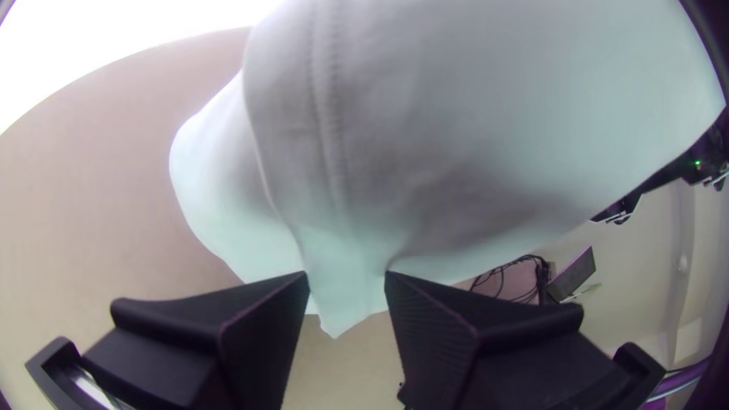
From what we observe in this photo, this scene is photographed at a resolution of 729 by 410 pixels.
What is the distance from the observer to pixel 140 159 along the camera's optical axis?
9.94 inches

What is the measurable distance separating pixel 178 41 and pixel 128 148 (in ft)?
0.760

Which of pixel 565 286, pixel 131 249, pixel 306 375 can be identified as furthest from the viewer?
pixel 565 286

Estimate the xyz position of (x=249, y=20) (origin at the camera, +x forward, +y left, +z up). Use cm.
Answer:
(43.2, 21.0, 41.2)

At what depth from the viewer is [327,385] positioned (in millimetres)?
301

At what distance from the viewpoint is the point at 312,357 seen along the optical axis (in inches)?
12.03

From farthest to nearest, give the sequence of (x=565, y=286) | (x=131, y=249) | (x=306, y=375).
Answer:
(x=565, y=286) → (x=306, y=375) → (x=131, y=249)

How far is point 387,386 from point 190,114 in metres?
0.514

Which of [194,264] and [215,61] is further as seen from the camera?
[215,61]

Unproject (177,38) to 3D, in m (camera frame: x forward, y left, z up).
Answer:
(0.320, 0.303, 0.308)

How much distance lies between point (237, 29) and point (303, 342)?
0.568 metres

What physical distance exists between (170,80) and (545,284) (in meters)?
1.256

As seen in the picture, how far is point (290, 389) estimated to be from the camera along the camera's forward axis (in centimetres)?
27.3

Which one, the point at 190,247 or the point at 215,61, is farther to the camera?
the point at 215,61

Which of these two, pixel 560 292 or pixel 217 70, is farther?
pixel 560 292

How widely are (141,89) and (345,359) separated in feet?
1.633

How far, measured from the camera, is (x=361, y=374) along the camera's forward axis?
1.094ft

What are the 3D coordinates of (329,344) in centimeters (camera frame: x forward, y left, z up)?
(32.6, 2.3, -18.4)

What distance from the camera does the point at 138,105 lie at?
262 mm

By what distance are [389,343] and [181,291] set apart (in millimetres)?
312

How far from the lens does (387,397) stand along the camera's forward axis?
0.342 m

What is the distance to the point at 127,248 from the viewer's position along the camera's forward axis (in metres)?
0.219

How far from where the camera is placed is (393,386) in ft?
1.165
